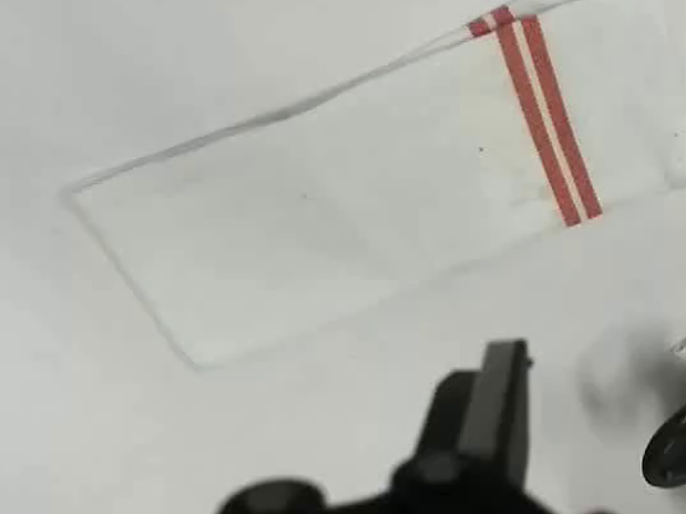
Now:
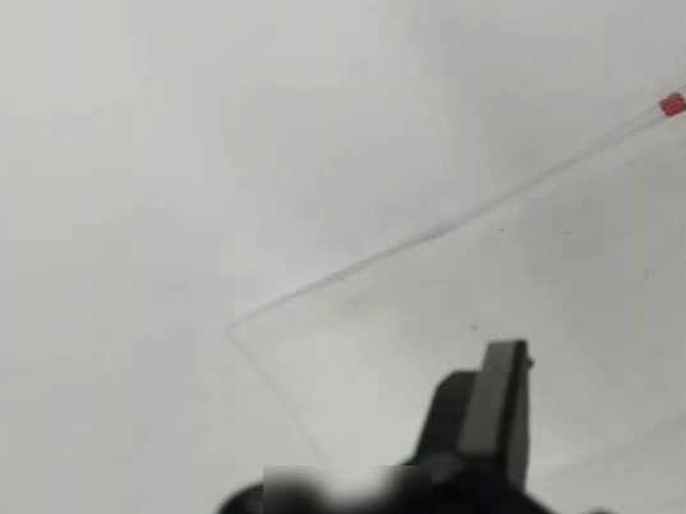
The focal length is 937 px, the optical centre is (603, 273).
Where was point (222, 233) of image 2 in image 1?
[66, 107]
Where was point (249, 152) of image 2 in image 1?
[101, 37]
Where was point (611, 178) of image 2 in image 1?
[426, 81]
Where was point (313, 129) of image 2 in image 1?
[167, 22]
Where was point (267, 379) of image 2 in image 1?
[99, 238]
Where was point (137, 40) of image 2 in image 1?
out of view
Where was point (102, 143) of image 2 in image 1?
out of view
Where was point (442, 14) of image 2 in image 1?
out of view
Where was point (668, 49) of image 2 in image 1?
out of view
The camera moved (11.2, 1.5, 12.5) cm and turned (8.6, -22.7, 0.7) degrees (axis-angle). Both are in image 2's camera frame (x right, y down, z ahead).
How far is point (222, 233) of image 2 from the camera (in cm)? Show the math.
Match in image 1: (66, 107)
Lens distortion: small
Without the rotation = (66, 107) rotated by (-8.6, 22.7, -0.7) degrees = (489, 266)
Disparity in x = 489 - 222 = 267 px
Pixels from centre = 489 - 603 = -114 px
Depth = (focal length * move right - pixels from centre * move ahead) / disparity = (937 * 11.2 - (-114) * 12.5) / 267 = (10494.4 - (-1425)) / 267 = 11919.4 / 267 = 44.6 cm
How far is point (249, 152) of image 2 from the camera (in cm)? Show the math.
Match in image 1: (101, 37)
Lens distortion: small
Without the rotation = (101, 37) rotated by (-8.6, 22.7, -0.7) degrees = (518, 205)
Disparity in x = 518 - 249 = 269 px
Pixels from centre = 518 - 603 = -85 px
Depth = (focal length * move right - pixels from centre * move ahead) / disparity = (937 * 11.2 - (-85) * 12.5) / 269 = (10494.4 - (-1062.5)) / 269 = 11556.9 / 269 = 43.0 cm
